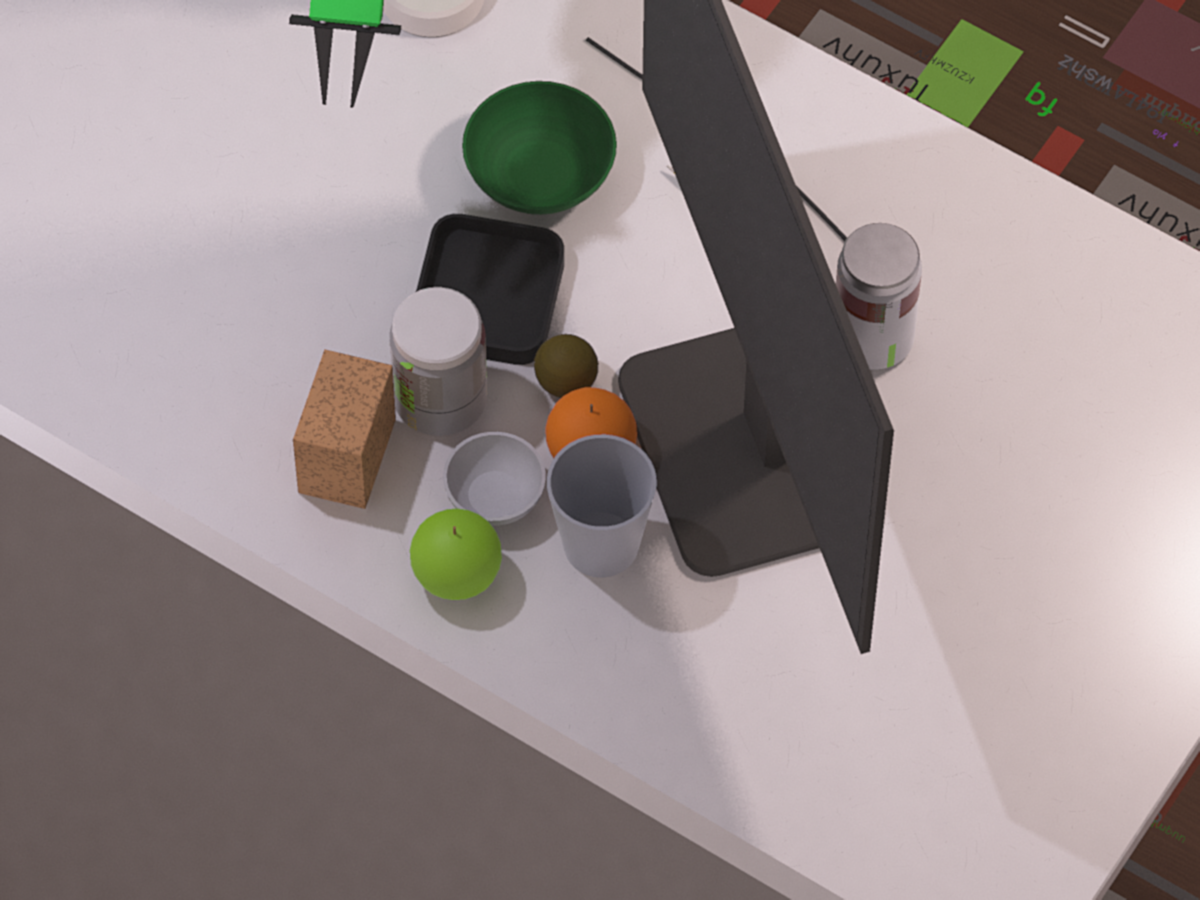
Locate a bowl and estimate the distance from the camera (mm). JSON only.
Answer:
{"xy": [495, 477], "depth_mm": 4108}

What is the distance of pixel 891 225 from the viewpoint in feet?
13.395

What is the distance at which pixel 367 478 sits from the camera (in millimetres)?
4072

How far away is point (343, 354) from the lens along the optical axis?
13.345ft

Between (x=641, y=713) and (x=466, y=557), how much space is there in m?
0.190

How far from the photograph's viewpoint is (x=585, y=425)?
4060mm

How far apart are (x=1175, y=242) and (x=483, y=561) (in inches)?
26.84

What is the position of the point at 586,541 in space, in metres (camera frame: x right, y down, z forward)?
(-0.011, 0.074, 3.997)

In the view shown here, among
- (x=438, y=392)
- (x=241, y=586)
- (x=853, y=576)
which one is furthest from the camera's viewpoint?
(x=438, y=392)

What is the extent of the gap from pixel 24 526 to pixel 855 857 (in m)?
0.733

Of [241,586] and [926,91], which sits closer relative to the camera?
[241,586]

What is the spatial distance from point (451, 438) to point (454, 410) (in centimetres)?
4.4

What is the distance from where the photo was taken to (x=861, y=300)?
160.29 inches

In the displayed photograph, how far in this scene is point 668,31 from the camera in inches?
155.86

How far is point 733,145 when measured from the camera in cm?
382.7

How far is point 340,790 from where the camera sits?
12.206 ft

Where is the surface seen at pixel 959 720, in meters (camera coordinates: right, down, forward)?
(0.291, 0.219, 4.002)

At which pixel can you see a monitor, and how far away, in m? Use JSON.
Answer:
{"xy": [791, 367], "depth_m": 3.836}

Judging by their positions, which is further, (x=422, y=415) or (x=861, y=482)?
(x=422, y=415)
